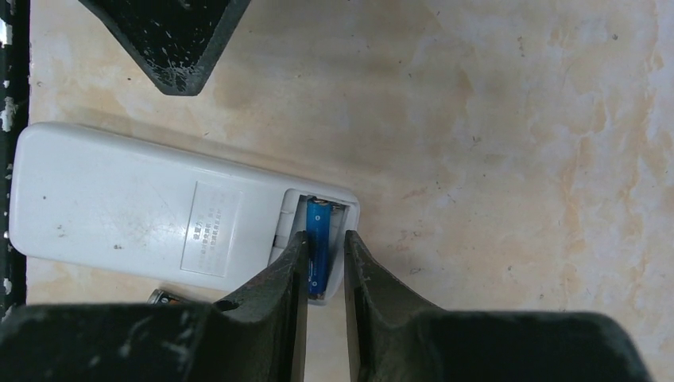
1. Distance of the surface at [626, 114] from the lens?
The z-distance from the camera to the surface at [626, 114] is 6.4in.
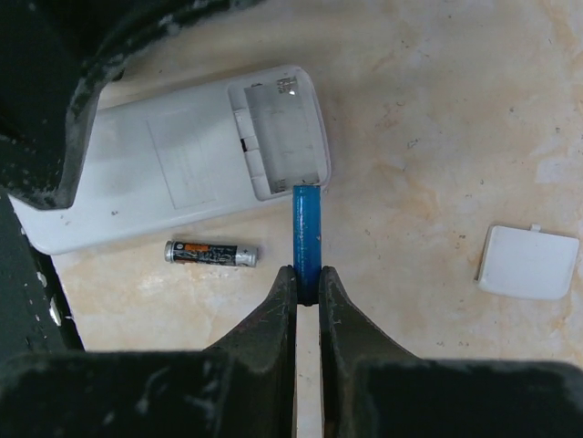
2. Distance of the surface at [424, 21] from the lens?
The z-distance from the camera to the surface at [424, 21] is 6.6in.
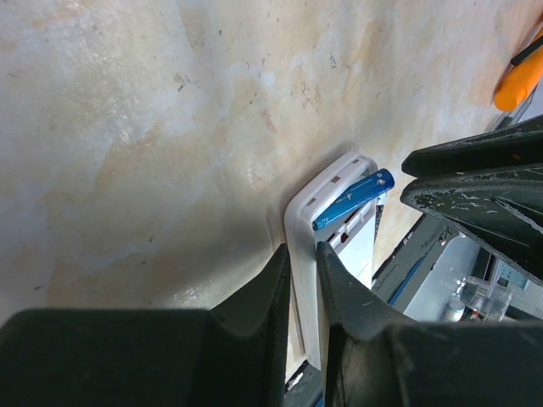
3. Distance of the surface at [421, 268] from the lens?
The z-distance from the camera to the surface at [421, 268] is 14.8in.
